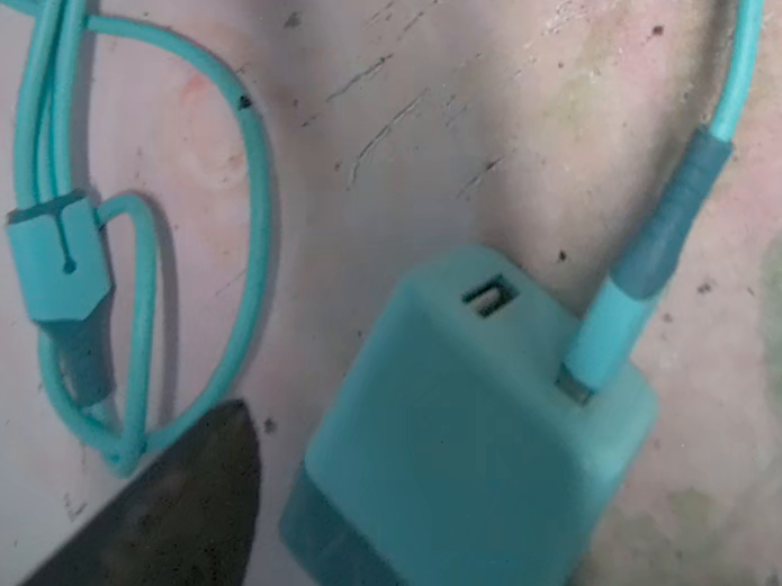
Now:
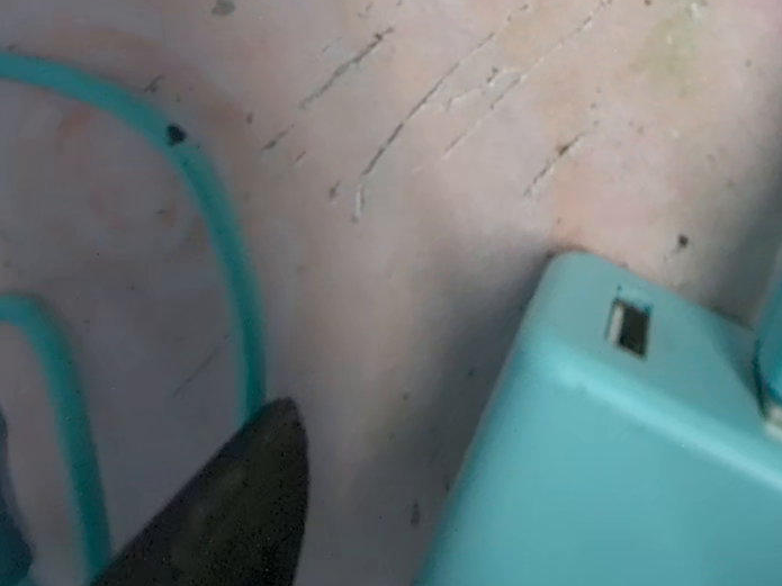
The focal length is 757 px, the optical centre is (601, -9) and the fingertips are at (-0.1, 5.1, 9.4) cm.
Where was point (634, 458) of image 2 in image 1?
[460, 387]
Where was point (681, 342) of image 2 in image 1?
[524, 320]
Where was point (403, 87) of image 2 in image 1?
[392, 98]
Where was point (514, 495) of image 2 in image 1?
[376, 393]
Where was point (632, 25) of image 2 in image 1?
[547, 81]
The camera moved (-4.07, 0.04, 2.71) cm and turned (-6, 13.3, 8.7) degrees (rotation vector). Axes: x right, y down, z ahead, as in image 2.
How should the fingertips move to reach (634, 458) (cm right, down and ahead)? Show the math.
In image 1: (460, 387)
Lens distortion: small
Without the rotation = (460, 387) rotated by (6, -13.3, -8.7) degrees = (338, 342)
Shift in x = 338 - 634 = -296 px
Pixels from centre = 338 - 601 = -263 px
Depth = (focal length * move right - pixels from centre * move ahead) / shift = (757 * (-4.07) - (-263) * 2.71) / (-296) = (-3080.99 - (-712.73)) / (-296) = -2368.26 / (-296) = 8.0 cm
Right of the camera ≈ 0.4 cm
Down from the camera ≈ 4.6 cm
Offset = (right, down, depth) - fingertips = (0.4, 4.6, 8.0) - (-0.1, 5.1, 9.4) = (0.5, -0.5, -1.4) cm
Between the fingers? maybe
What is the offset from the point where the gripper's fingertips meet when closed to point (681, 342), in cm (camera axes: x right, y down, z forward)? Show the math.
In image 1: (524, 320)
Lens distortion: small
Without the rotation = (524, 320) rotated by (6, -13.3, -8.7) degrees = (393, 263)
Shift in x = 393 - 681 = -288 px
Pixels from centre = 393 - 601 = -208 px
Depth = (focal length * move right - pixels from centre * move ahead) / shift = (757 * (-4.07) - (-208) * 2.71) / (-288) = (-3080.99 - (-563.68)) / (-288) = -2517.31 / (-288) = 8.7 cm
Right of the camera ≈ 0.9 cm
Down from the camera ≈ 3.8 cm
Offset = (right, down, depth) - fingertips = (0.9, 3.8, 8.7) - (-0.1, 5.1, 9.4) = (1.0, -1.3, -0.7) cm
Between the fingers? maybe
